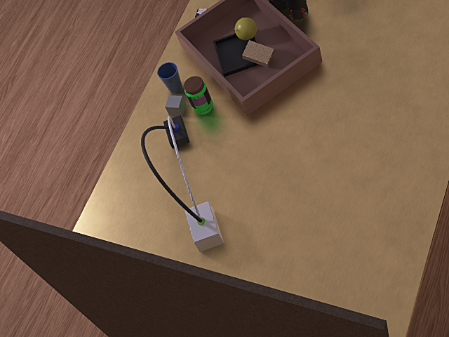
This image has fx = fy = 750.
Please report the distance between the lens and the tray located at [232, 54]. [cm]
247 cm
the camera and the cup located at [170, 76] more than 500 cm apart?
No
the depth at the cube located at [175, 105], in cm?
237 cm
